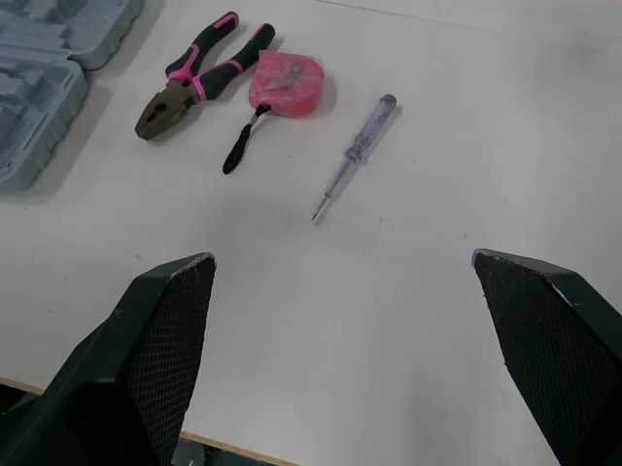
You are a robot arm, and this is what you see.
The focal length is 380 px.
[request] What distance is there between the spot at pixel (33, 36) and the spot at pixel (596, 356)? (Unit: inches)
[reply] 16.4
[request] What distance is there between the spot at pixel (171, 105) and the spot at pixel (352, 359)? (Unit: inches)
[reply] 8.8
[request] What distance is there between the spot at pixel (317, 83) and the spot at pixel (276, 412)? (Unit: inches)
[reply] 9.2
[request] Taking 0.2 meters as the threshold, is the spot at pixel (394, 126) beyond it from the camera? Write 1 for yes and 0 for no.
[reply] 1
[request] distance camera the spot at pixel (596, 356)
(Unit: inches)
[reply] 2.4
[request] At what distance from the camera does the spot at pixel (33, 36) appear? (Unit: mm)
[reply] 313
